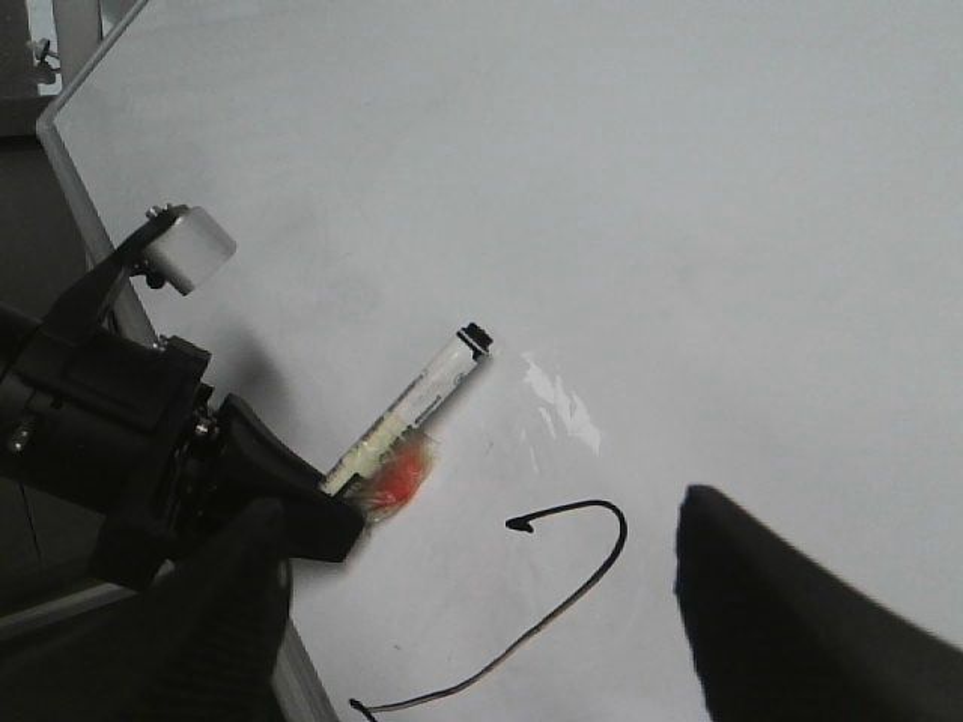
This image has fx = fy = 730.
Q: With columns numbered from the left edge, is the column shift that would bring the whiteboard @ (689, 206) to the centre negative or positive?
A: Negative.
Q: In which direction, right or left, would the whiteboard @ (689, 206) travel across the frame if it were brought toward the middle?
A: Left.
